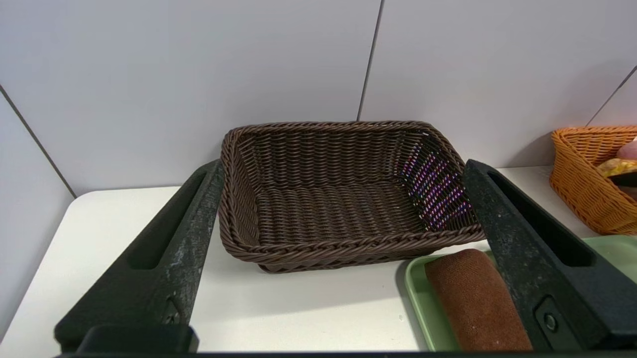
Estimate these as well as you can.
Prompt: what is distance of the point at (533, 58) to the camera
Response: Roughly 16.8 in from the viewpoint.

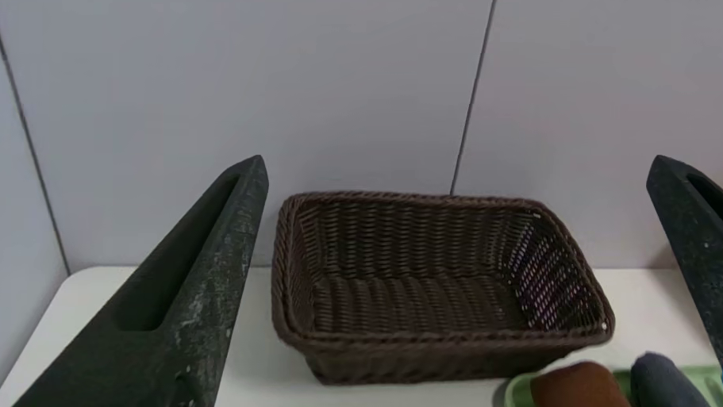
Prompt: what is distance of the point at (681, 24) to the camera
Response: Roughly 18.3 in from the viewpoint.

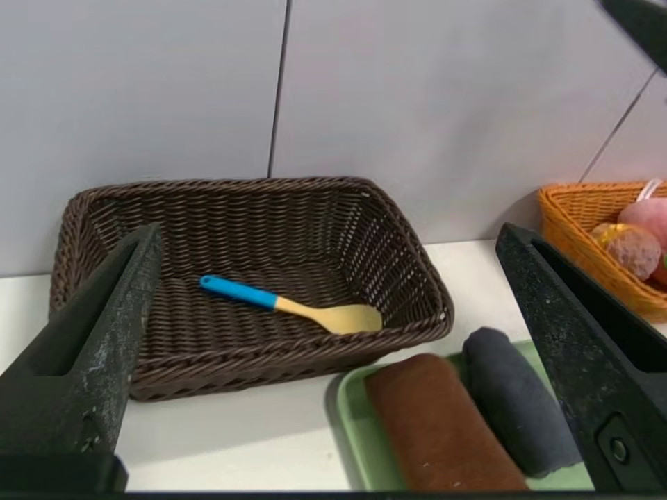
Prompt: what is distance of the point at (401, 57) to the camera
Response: Roughly 15.7 in from the viewpoint.

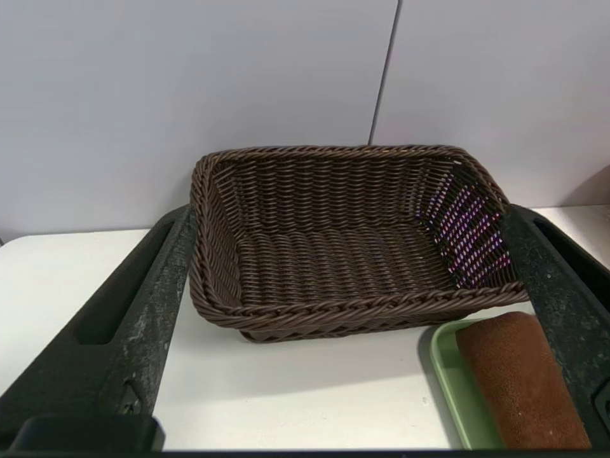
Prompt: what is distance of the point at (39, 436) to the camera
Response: Roughly 2.3 in from the viewpoint.

